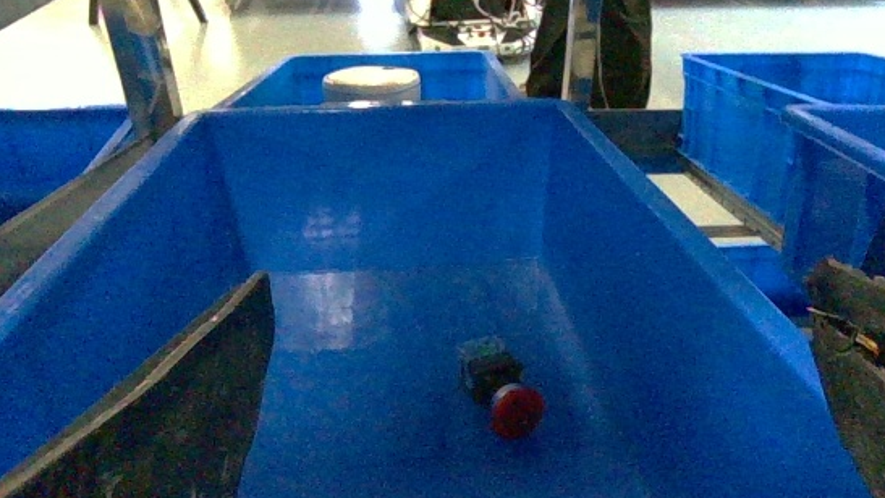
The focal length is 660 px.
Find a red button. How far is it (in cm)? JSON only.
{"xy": [512, 411], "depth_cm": 42.9}
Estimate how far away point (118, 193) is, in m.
0.411
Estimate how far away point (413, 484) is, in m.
0.413
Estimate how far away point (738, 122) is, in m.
0.877
